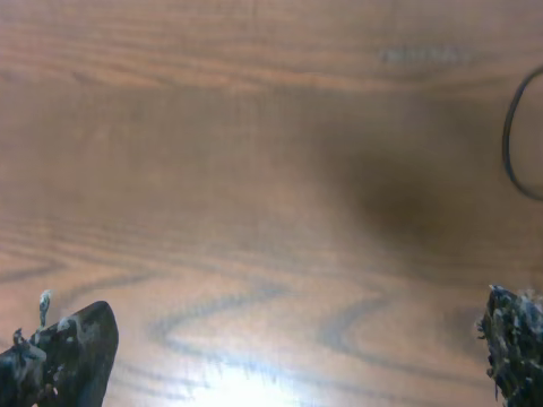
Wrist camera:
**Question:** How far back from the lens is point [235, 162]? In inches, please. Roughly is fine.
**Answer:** 13 in

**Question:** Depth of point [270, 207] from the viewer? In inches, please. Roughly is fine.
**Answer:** 12 in

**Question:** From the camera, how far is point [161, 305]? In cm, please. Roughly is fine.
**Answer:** 31 cm

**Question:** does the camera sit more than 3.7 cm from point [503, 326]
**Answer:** yes

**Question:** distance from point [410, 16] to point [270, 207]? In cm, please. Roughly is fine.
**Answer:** 23 cm

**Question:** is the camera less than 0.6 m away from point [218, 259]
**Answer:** yes

